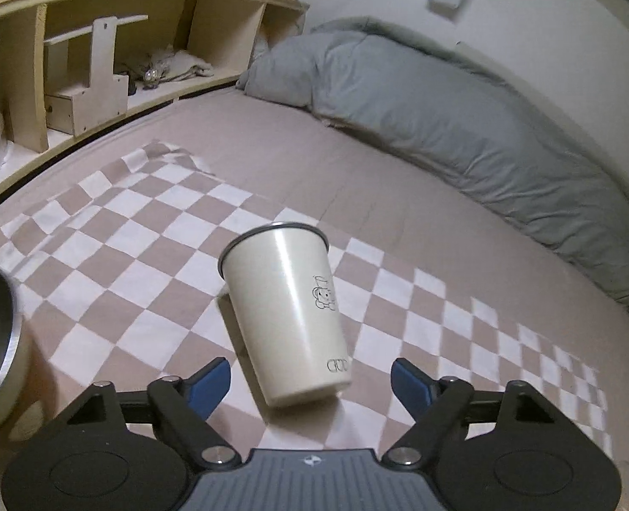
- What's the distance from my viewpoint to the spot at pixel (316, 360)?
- 17.0 cm
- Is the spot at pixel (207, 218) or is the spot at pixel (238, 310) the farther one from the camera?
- The spot at pixel (207, 218)
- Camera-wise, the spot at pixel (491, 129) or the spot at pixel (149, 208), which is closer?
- The spot at pixel (149, 208)
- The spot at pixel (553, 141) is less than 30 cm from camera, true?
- No
